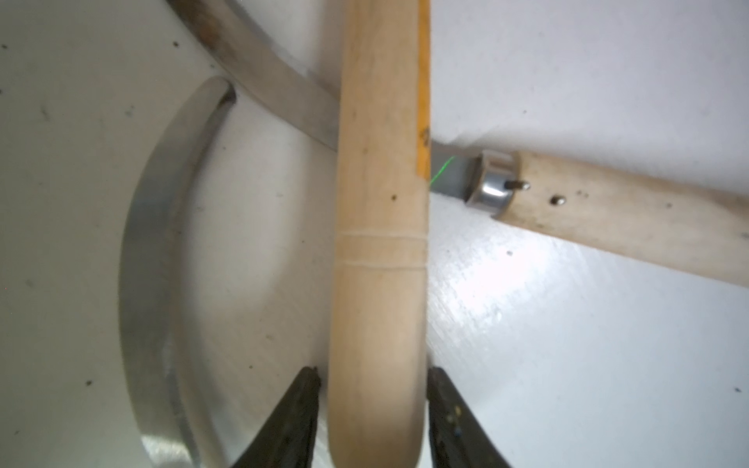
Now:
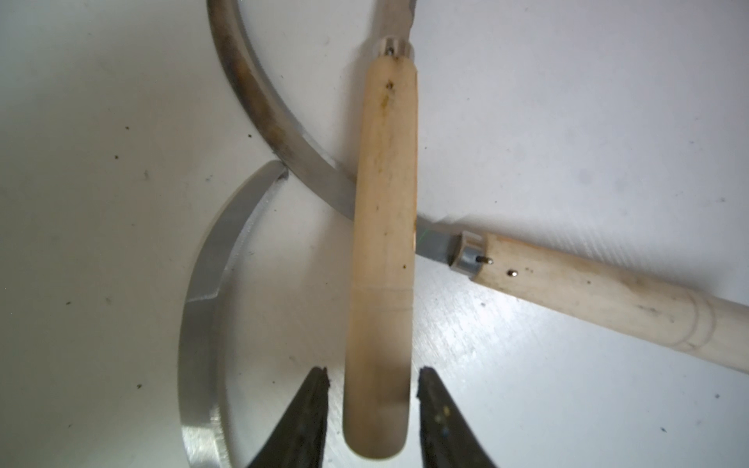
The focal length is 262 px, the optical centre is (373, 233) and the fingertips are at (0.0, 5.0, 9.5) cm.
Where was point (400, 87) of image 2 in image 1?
out of view
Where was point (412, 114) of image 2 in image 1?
out of view
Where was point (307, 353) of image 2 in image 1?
[288, 330]
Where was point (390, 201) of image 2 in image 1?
[372, 100]
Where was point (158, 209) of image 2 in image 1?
[68, 160]
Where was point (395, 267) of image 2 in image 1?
[381, 199]
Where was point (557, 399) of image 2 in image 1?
[605, 363]
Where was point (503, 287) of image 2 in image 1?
[542, 223]
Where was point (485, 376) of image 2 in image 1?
[513, 342]
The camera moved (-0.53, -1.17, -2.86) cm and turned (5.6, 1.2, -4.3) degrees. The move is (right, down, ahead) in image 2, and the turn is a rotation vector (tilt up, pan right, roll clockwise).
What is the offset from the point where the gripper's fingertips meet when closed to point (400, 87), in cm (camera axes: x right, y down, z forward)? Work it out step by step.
In image 1: out of view, so can't triangulate
Depth by eye ≈ 9.4 cm
Right of the camera ≈ 0.9 cm
Down from the camera ≈ -4.9 cm
Offset = (right, down, depth) − fingertips = (0.9, -4.9, 9.4) − (0.0, 5.0, 9.5) = (0.9, -9.9, -0.1) cm
Would the fingertips close on that exact spot? no
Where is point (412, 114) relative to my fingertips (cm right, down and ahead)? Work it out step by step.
In image 1: out of view, so can't triangulate
Depth by eye ≈ 9.6 cm
Right of the camera ≈ 1.4 cm
Down from the camera ≈ -4.1 cm
Offset = (right, down, depth) − fingertips = (1.4, -4.1, 9.6) − (0.0, 5.0, 9.5) = (1.4, -9.1, 0.1) cm
Would the fingertips close on that exact spot? no
